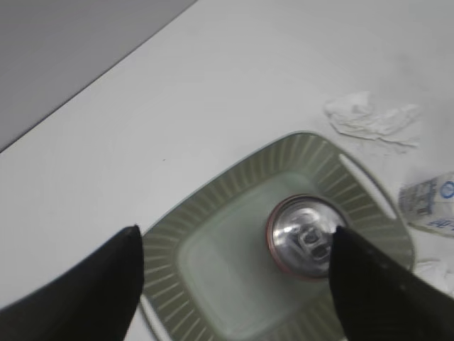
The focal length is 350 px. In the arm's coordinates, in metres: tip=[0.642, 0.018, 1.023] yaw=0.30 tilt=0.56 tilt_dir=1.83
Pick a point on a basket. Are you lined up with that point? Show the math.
Basket: pixel (234, 206)
Going straight down, the gripper lands at: (225, 239)
Error right in the image ≈ 0.008 m
Error up in the image ≈ 0.034 m
Image right, in the arm's axes = (cos(yaw), sin(yaw)) = (cos(0.30), sin(0.30)) = (0.955, 0.296)
Image up, in the arm's axes = (-sin(yaw), cos(yaw)) = (-0.296, 0.955)
Move = error right × image right + error up × image up = 0.008 × (0.955, 0.296) + 0.034 × (-0.296, 0.955) = (-0.002, 0.035) m
Goal = tip + move = (0.642, 0.018) + (-0.002, 0.035) = (0.640, 0.053) m
Length of the move = √((-0.002)² + 0.035²) = 0.035 m
Lined up (within 0.02 m)? 0.035 ≥ 0.02, so no
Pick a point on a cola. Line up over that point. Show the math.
Cola: pixel (306, 236)
Going straight down, the gripper lands at: (225, 239)
Error right in the image ≈ 0.065 m
Error up in the image ≈ 0.004 m
Image right, in the arm's axes = (cos(yaw), sin(yaw)) = (cos(0.30), sin(0.30)) = (0.955, 0.296)
Image up, in the arm's axes = (-sin(yaw), cos(yaw)) = (-0.296, 0.955)
Move = error right × image right + error up × image up = 0.065 × (0.955, 0.296) + 0.004 × (-0.296, 0.955) = (0.061, 0.023) m
Goal = tip + move = (0.642, 0.018) + (0.061, 0.023) = (0.703, 0.041) m
Length of the move = √(0.061² + 0.023²) = 0.065 m
Lined up before the move (within 0.02 m)? 0.065 ≥ 0.02, so no
